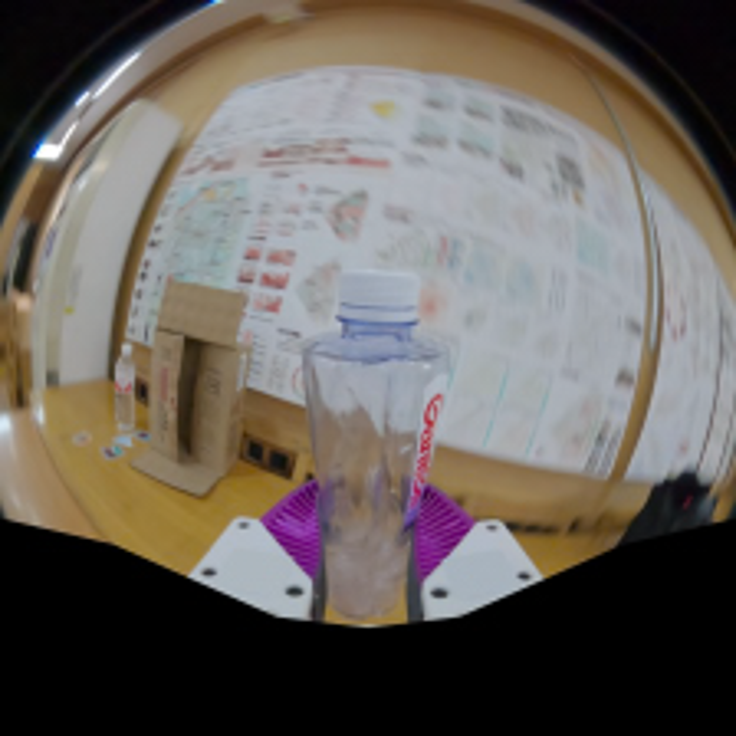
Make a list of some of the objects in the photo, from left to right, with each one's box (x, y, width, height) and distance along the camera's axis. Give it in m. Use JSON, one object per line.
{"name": "white paper poster", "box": [128, 69, 516, 407], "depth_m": 0.568}
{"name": "brown cardboard box", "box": [131, 283, 119, 213], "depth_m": 0.552}

